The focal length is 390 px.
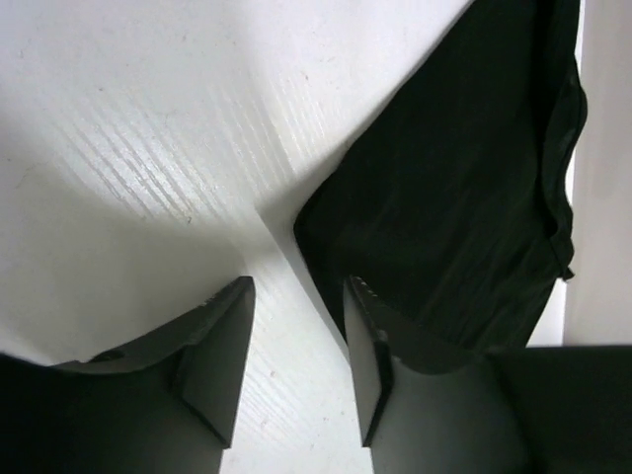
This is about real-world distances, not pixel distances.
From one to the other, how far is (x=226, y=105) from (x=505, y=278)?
1.066ft

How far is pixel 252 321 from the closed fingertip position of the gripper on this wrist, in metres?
0.025

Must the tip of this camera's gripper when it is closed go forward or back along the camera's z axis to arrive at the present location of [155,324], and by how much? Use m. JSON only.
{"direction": "back", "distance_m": 0.019}

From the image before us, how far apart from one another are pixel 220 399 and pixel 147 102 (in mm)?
87

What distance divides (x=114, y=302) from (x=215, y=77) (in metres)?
0.079

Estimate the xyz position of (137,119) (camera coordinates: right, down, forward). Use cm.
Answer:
(-5.0, -3.6, 11.1)

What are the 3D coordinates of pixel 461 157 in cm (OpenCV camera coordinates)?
(9.8, -5.5, 24.6)

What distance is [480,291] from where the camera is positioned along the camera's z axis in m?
0.328

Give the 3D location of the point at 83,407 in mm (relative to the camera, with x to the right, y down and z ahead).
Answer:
(-29, 21, 49)

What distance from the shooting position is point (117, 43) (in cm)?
10.3

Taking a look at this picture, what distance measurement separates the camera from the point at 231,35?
0.125 metres

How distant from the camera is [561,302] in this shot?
2.057 feet

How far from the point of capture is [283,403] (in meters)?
0.187

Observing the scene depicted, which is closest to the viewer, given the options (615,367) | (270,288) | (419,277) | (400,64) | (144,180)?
(615,367)

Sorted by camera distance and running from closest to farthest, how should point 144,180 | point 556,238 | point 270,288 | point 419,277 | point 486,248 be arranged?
point 144,180 < point 270,288 < point 419,277 < point 486,248 < point 556,238

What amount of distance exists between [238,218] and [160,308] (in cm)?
4.2

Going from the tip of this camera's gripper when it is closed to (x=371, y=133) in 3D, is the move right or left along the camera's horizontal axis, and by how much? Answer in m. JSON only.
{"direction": "right", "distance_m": 0.035}

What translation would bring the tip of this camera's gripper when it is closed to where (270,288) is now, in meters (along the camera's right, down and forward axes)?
(-0.012, 0.003, 0.013)

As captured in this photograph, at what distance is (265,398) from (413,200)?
0.131 meters

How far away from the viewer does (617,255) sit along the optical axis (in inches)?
21.38

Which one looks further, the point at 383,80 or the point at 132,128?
the point at 383,80

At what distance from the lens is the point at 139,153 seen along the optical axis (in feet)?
0.374

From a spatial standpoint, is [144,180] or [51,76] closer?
[51,76]

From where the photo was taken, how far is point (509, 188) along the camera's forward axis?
0.311 m

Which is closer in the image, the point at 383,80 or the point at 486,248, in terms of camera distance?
the point at 383,80

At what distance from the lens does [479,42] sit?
231 mm

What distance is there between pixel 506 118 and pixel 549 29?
6.8cm
